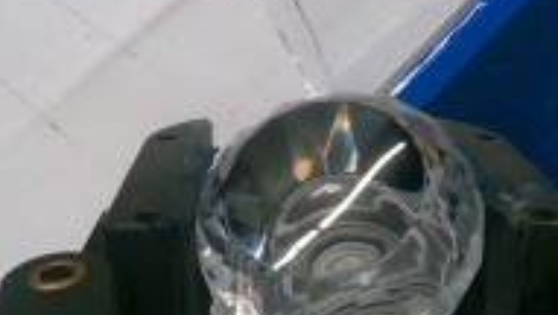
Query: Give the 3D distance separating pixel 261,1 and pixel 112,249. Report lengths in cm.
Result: 12.2 cm
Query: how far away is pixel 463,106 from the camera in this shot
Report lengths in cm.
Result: 14.2 cm
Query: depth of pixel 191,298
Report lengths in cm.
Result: 8.5 cm
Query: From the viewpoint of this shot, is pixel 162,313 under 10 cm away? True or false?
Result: true
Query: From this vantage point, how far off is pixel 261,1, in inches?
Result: 7.4 in
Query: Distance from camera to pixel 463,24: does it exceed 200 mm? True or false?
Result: false
